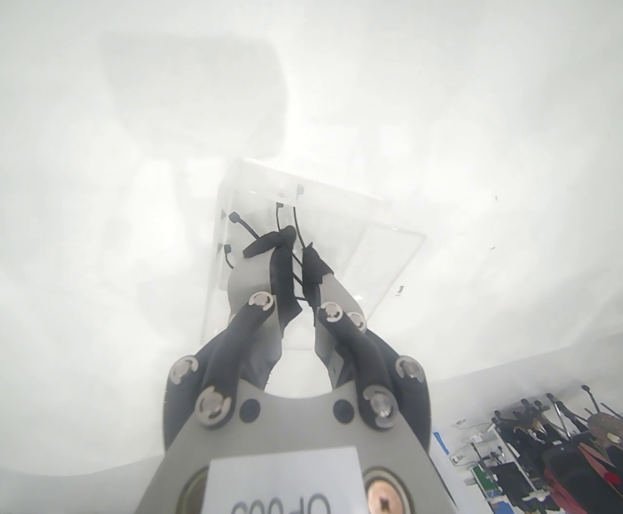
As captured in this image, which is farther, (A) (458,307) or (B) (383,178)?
(A) (458,307)

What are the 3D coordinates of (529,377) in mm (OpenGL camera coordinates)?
(2297, -1274, -2449)

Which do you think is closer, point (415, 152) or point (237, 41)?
point (237, 41)

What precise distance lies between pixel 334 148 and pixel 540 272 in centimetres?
23.4

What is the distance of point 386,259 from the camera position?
0.169 metres

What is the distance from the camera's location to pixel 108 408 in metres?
0.210

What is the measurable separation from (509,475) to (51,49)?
6167 millimetres

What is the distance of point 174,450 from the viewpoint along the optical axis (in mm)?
58

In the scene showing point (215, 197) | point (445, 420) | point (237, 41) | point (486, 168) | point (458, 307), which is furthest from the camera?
point (445, 420)

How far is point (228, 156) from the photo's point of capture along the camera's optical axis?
10.8cm

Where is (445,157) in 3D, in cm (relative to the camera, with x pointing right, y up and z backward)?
(7.8, 5.8, -13.2)

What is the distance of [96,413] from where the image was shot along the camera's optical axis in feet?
0.693

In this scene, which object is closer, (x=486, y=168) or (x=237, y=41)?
(x=237, y=41)

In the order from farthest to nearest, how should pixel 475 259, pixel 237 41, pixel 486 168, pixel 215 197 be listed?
1. pixel 475 259
2. pixel 486 168
3. pixel 215 197
4. pixel 237 41

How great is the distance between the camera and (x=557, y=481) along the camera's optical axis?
8.014 ft

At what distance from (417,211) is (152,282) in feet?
0.601

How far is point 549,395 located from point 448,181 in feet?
14.804

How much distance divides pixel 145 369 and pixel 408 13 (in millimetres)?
294

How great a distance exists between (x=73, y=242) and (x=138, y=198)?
50 mm

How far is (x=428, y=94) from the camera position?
11.2 centimetres

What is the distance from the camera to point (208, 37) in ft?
0.276

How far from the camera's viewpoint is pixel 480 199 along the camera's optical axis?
0.507 feet

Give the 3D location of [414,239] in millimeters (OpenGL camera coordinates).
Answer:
(74, 13, -163)
